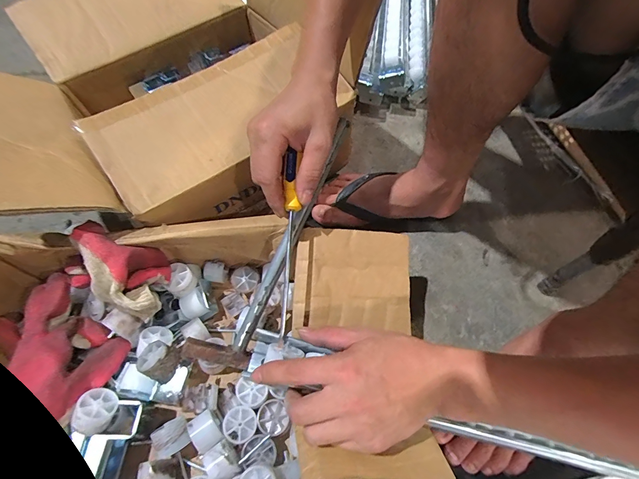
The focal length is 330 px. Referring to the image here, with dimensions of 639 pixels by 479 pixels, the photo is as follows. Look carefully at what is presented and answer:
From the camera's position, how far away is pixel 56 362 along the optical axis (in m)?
0.323

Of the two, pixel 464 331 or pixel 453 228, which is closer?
pixel 464 331

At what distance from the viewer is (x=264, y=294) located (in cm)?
36.2

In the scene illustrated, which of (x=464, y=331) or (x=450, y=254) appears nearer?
(x=464, y=331)

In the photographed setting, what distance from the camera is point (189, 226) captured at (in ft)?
1.194

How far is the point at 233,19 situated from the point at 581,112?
1.658ft

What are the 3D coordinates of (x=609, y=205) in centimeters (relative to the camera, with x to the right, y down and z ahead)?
(48.9, -5.7, 55.0)

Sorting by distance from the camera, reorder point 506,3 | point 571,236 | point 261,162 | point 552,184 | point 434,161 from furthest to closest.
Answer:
point 552,184 > point 571,236 > point 434,161 > point 261,162 > point 506,3

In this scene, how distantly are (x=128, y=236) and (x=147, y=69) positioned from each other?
323mm

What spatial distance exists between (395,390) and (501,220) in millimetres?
401

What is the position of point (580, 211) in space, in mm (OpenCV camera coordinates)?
(441, -48, 551)

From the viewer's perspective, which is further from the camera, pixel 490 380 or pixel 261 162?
pixel 261 162

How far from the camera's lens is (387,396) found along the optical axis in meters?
0.249

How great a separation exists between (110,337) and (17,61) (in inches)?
34.01

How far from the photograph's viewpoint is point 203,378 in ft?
1.272

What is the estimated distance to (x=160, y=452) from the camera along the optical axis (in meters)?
0.322

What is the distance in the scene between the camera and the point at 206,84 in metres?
0.417

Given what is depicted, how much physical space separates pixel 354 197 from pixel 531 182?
13.51 inches

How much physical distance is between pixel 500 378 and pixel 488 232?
340mm

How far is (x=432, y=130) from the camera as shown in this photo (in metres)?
0.371

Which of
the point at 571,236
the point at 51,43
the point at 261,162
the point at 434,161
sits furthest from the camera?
the point at 571,236

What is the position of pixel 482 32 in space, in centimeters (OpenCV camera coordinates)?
(12.3, -15.5, 24.5)

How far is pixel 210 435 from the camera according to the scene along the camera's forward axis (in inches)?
13.47
